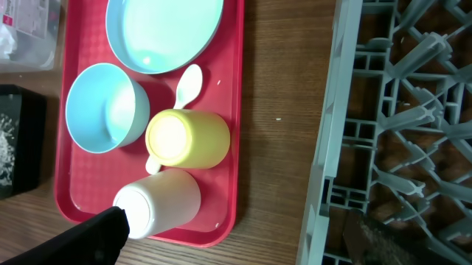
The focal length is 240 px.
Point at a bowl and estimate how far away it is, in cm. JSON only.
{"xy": [107, 104], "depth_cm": 35.3}
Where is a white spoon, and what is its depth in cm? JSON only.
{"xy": [190, 83], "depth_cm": 30.7}
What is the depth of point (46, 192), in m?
0.399
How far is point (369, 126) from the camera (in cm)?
24.1
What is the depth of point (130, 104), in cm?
34.7
